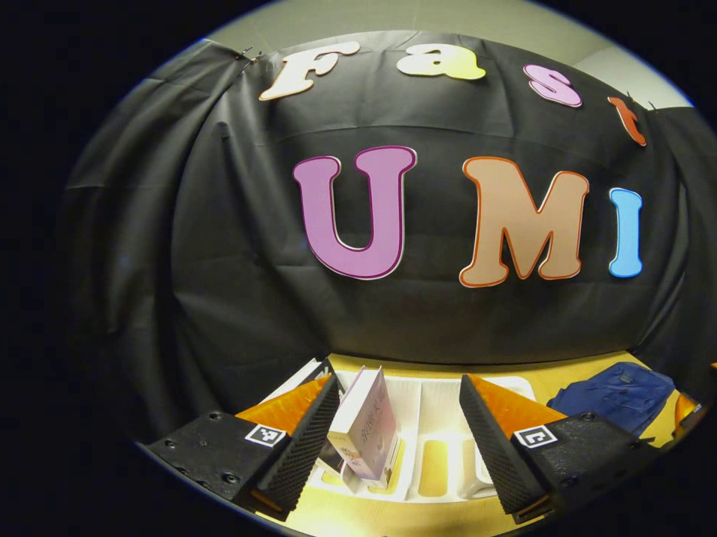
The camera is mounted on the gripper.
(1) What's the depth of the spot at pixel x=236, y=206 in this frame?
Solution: 0.581 m
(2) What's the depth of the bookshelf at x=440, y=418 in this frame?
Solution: 0.346 m
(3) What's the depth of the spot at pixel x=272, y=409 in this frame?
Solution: 0.094 m
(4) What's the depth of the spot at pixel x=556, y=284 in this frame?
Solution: 0.430 m
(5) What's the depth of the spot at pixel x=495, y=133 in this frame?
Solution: 0.374 m
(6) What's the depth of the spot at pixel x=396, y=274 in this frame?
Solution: 0.536 m
